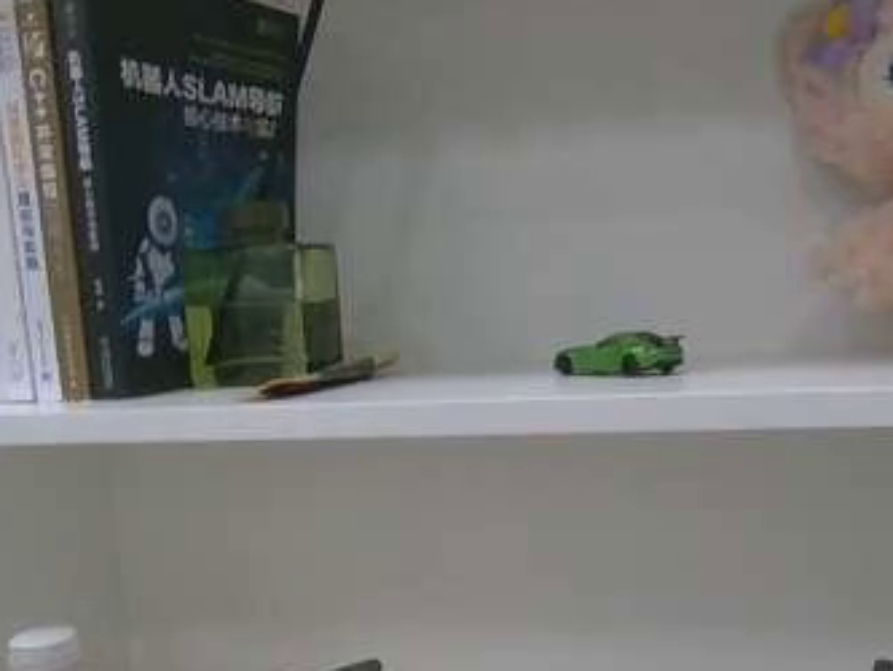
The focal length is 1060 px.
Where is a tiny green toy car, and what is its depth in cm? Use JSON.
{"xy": [623, 350], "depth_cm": 60.6}
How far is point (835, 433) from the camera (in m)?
0.731
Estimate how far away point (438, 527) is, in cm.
80.6
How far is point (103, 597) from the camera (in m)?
0.851
